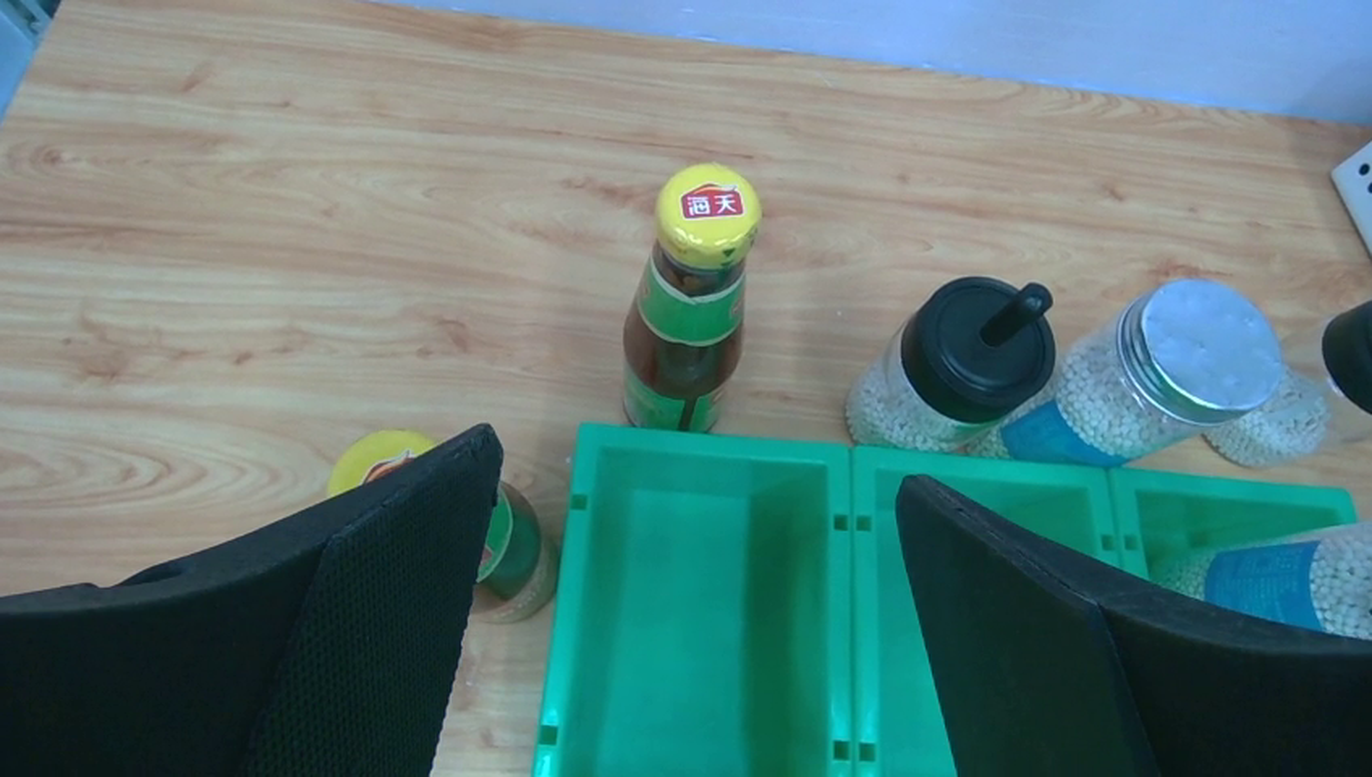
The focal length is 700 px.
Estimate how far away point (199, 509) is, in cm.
35.0
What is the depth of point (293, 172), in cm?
42.1
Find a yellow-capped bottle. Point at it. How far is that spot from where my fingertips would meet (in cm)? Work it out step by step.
Where the fingertips would meet: at (695, 482), depth ≈ 14.9 cm
Yellow-capped bottle: at (683, 324), depth ≈ 25.5 cm
Ahead = object depth - fingertip depth = 25.5 - 14.9 = 10.6 cm
Right of the fingertips ≈ -0.5 cm
Down from the fingertips ≈ -4.4 cm
Total distance = √(ahead² + right² + down²) = √(10.6² + (-0.5)² + (-4.4)²) = 11.5 cm
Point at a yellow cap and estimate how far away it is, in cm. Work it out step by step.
Location: (707, 198)
Edge pixels: (709, 164), (709, 267)
Apparent span = 267 - 164 = 103 px
Physical span ≈ 3.3 cm
Depth = focal length · physical span / apparent span = 700 · 3.3 / 103 = 22.4 cm
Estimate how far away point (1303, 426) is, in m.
0.36
